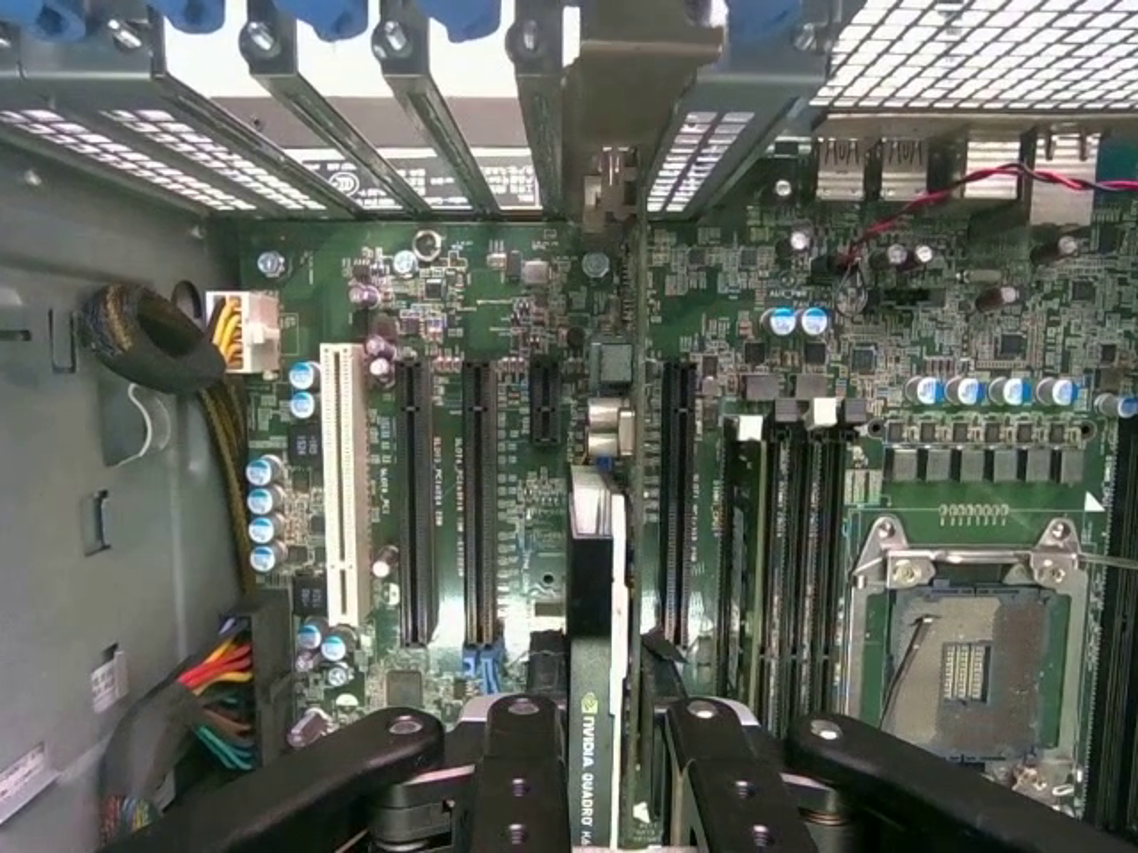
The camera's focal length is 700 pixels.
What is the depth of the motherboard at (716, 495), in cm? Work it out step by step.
Real span ≈ 27.0 cm
Edges: (251, 483), (1110, 506)
Span in the image = √((1110 − 251)² + (506 − 483)²) = 859 px
Distance from the camera = focal length × real span / span in the image = 700 × 27.0 / 859 = 22.0 cm
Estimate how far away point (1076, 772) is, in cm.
22.8
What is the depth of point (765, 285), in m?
0.215
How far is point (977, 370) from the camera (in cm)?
21.6
